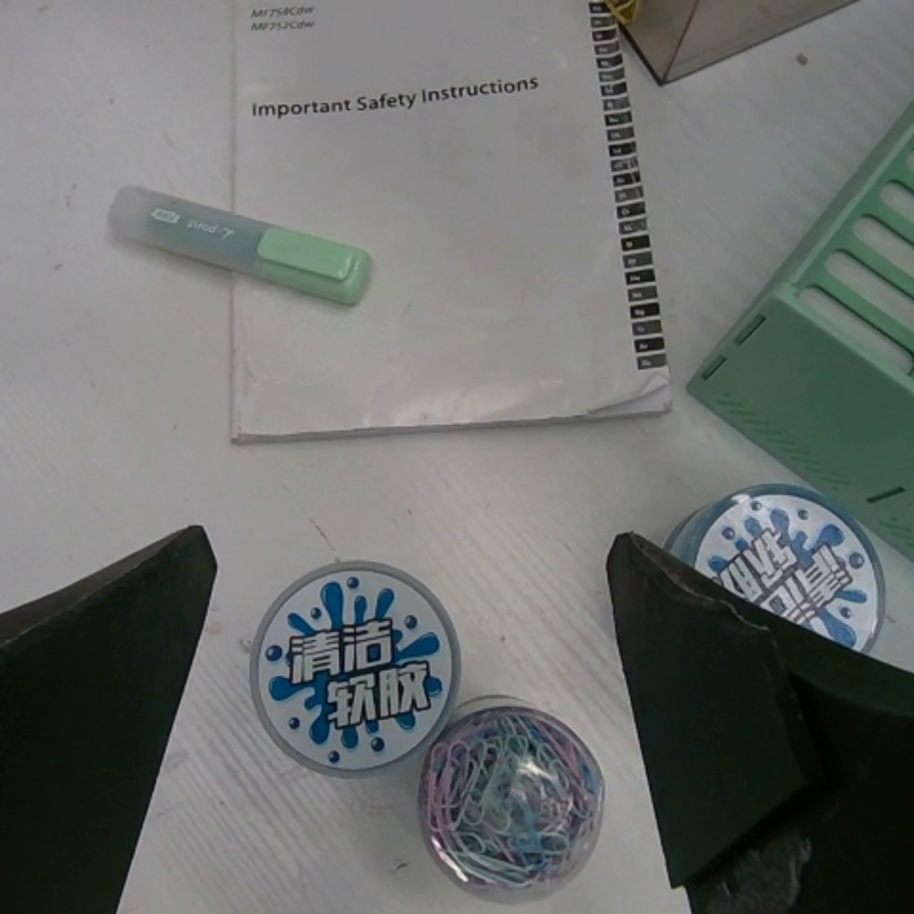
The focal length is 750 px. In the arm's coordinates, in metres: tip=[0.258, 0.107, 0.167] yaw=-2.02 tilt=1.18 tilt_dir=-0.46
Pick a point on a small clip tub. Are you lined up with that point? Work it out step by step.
Small clip tub: at (511, 793)
Going straight down, the gripper lands at: (412, 600)
Gap right in the image ≈ 0.032 m
Gap up in the image ≈ -0.058 m
Image right, in the arm's axes = (cos(yaw), sin(yaw)) = (cos(-2.02), sin(-2.02)) = (-0.434, -0.901)
Image up, in the arm's axes = (-sin(yaw), cos(yaw)) = (0.901, -0.434)
Move = gap right × image right + gap up × image up = 0.032 × (-0.434, -0.901) + (-0.058) × (0.901, -0.434) = (-0.066, -0.004) m
New position = tip + move = (0.258, 0.107) + (-0.066, -0.004) = (0.192, 0.103) m
Length of the move = √((-0.066)² + (-0.004)²) = 0.066 m
Lined up (within 0.02 m)? 0.066 ≥ 0.02, so no
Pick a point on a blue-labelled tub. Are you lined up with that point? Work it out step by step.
Blue-labelled tub: at (355, 663)
Going straight down, the gripper lands at: (412, 600)
Gap right in the image ≈ -0.016 m
Gap up in the image ≈ -0.019 m
Image right, in the arm's axes = (cos(yaw), sin(yaw)) = (cos(-2.02), sin(-2.02)) = (-0.434, -0.901)
Image up, in the arm's axes = (-sin(yaw), cos(yaw)) = (0.901, -0.434)
Move = gap right × image right + gap up × image up = -0.016 × (-0.434, -0.901) + (-0.019) × (0.901, -0.434) = (-0.010, 0.023) m
New position = tip + move = (0.258, 0.107) + (-0.010, 0.023) = (0.248, 0.130) m
Length of the move = √((-0.010)² + 0.023²) = 0.025 m
Lined up (within 0.02 m)? 0.025 ≥ 0.02, so no
